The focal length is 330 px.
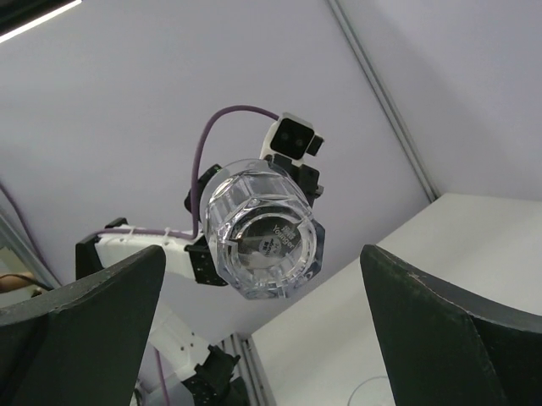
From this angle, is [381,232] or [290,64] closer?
[290,64]

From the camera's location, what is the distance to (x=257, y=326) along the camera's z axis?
3.164 feet

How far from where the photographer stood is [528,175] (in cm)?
70.9

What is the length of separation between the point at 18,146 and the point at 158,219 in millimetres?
361

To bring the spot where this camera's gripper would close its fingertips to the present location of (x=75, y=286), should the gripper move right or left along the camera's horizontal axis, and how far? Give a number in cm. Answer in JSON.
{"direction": "left", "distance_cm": 5.3}

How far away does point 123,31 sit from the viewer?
79.2cm

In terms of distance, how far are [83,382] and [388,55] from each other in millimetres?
967

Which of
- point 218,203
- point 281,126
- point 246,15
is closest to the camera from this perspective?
point 218,203

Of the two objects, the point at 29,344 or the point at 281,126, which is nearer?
the point at 29,344

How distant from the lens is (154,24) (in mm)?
805

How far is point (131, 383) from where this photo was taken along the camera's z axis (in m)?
0.115

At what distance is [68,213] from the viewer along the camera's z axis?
81.4cm

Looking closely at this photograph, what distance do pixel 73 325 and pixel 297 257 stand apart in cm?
12.5

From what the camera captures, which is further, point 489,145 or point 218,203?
point 489,145

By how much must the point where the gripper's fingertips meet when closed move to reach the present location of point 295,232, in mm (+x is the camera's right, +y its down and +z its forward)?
(18, -5, 37)

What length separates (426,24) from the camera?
2.341 ft

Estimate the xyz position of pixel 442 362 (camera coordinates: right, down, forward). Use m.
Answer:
(0.041, 0.037, 0.078)

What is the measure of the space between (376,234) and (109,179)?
766mm

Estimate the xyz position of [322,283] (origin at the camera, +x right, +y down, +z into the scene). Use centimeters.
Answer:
(15.4, 23.4, 99.5)

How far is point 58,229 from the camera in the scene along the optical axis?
814 millimetres

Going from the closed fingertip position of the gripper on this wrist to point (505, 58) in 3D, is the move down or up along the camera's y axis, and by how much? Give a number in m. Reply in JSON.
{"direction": "up", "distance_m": 0.294}

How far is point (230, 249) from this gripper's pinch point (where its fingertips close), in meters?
0.038

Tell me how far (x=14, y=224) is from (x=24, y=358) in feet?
2.994

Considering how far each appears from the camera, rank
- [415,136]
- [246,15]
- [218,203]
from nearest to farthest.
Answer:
[218,203], [246,15], [415,136]

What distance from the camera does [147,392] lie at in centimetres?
90.0

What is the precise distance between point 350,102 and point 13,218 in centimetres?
92.1

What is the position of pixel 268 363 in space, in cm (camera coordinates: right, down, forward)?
(-0.6, 35.8, 75.0)
